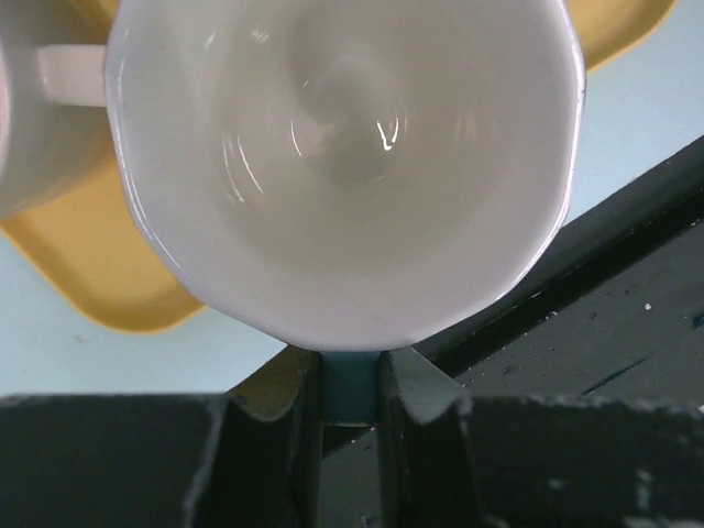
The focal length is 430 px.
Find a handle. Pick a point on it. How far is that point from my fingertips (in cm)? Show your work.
Where the fingertips would meet: pixel (350, 318), depth ≈ 14.9 cm
Handle: pixel (72, 66), depth ≈ 10.2 cm
Forward = object depth − fingertip depth = 10.2 − 14.9 = -4.7 cm
Right of the fingertips ≈ -6.6 cm
Down from the fingertips ≈ -6.6 cm
Total distance = √(forward² + right² + down²) = √((-4.7)² + (-6.6)² + (-6.6)²) = 10.5 cm
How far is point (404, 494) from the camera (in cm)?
6.0
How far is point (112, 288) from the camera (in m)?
0.201
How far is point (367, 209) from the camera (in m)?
0.108
